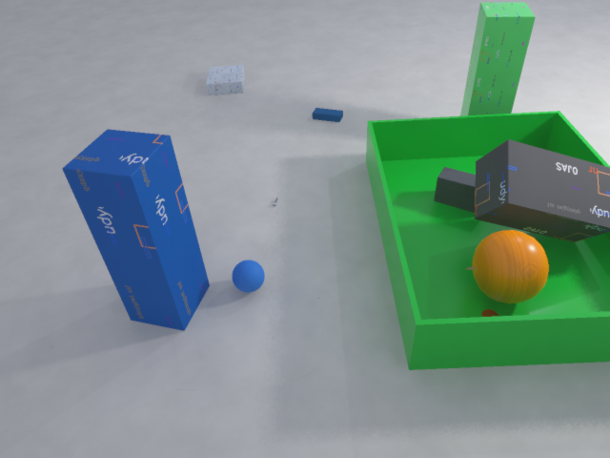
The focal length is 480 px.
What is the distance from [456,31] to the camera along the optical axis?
4.085ft

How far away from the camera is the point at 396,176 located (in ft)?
2.488

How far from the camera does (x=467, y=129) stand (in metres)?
0.759

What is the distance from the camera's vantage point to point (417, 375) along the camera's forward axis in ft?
1.619

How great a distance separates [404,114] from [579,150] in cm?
32.5

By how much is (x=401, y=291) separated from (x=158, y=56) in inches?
38.85

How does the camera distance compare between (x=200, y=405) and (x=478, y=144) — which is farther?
(x=478, y=144)

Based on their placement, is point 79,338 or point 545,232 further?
point 545,232

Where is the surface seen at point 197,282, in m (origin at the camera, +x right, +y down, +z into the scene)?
(-0.127, 0.064, 0.568)

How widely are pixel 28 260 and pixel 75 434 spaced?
0.294 m

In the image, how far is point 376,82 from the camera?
103.6cm

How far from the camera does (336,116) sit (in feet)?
2.959

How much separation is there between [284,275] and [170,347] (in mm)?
164

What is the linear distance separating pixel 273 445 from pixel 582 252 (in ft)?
1.485

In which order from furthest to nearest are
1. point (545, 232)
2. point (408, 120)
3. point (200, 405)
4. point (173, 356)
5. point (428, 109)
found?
1. point (428, 109)
2. point (408, 120)
3. point (545, 232)
4. point (173, 356)
5. point (200, 405)

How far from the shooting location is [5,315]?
0.584 metres

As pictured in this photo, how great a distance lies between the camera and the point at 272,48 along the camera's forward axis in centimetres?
122.4

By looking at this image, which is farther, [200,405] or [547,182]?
[547,182]

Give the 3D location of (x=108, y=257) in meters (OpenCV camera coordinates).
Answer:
(-0.204, 0.029, 0.497)

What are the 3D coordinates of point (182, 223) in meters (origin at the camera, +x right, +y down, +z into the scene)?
(-0.131, -0.006, 0.512)

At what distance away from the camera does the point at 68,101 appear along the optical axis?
1041mm

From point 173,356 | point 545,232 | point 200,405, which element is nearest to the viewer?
point 200,405

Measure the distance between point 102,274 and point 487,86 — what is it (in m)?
0.628
